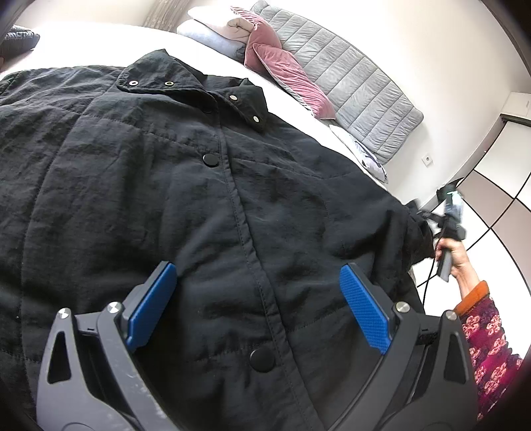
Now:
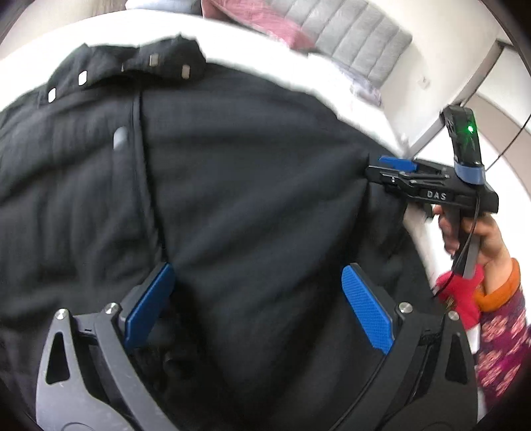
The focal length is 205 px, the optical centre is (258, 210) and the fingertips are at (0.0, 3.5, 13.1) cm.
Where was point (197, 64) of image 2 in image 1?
[263, 112]
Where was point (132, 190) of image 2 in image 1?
[227, 205]
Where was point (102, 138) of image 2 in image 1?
[192, 148]
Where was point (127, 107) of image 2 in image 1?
[213, 130]
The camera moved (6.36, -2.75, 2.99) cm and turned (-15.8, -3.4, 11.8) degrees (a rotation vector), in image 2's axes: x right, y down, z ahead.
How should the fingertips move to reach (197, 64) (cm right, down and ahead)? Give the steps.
Same point in image 1: (263, 112)
Lens distortion: too large to triangulate
Depth by eye: about 21.9 cm
Right of the camera: about -8.4 cm
Down from the camera: about -20.2 cm
Offset = (right, down, depth) - fingertips = (-8.4, -20.2, 21.9) - (0.0, 3.5, 13.1) = (-8.4, -23.7, 8.8) cm
Is that point where the fingertips would close? no
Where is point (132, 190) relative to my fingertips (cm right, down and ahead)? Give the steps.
Same point in image 1: (227, 205)
Lens distortion: too large to triangulate
Depth by eye: about 11.4 cm
Right of the camera: about -8.2 cm
Down from the camera: about -1.3 cm
Offset = (right, down, depth) - fingertips = (-8.2, -1.3, 11.4) - (0.0, 3.5, 13.1) = (-8.2, -4.8, -1.7) cm
Is that point where the fingertips would close? no
